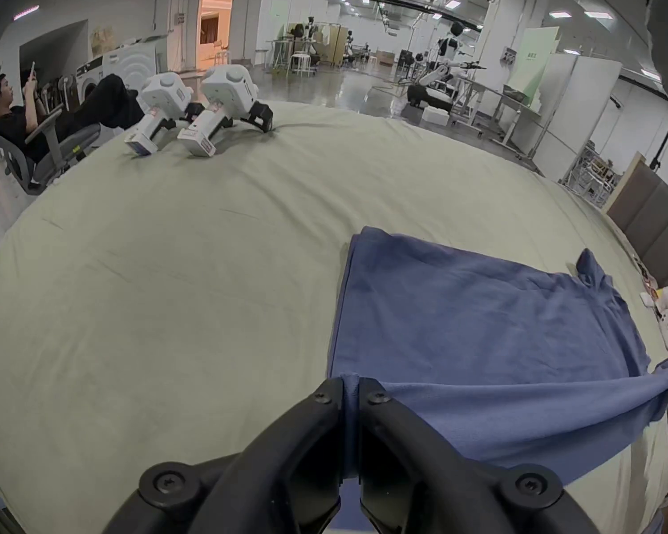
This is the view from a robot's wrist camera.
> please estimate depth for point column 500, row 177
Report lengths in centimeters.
58.5cm.
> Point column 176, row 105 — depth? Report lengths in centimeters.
45.1cm.
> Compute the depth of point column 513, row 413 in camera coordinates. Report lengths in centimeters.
15.2cm.
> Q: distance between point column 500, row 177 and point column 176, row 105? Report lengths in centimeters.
87.3cm.
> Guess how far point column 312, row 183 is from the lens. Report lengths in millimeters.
394mm.
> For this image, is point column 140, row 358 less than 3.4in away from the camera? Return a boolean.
False
